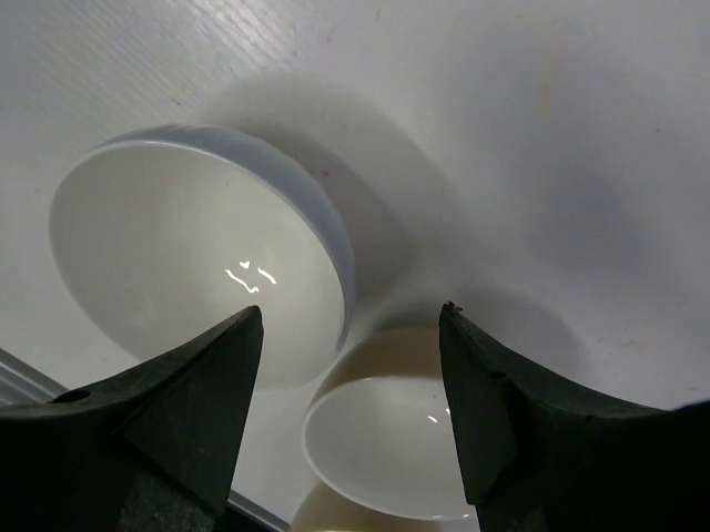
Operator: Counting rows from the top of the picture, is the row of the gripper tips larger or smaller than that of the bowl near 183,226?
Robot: Larger
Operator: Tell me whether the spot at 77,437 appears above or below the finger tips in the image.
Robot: Below
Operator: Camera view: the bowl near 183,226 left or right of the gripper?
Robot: Left
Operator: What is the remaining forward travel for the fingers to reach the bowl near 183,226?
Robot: 75 millimeters
